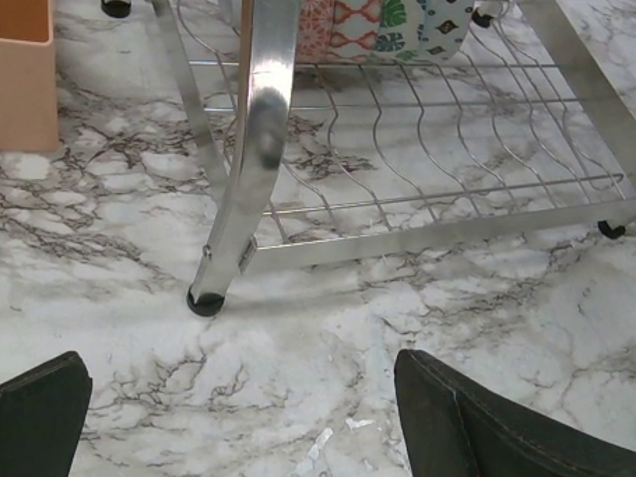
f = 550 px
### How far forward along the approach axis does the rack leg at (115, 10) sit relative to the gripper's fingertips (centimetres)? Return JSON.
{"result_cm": 36.4}

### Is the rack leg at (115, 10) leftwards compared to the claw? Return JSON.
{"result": true}

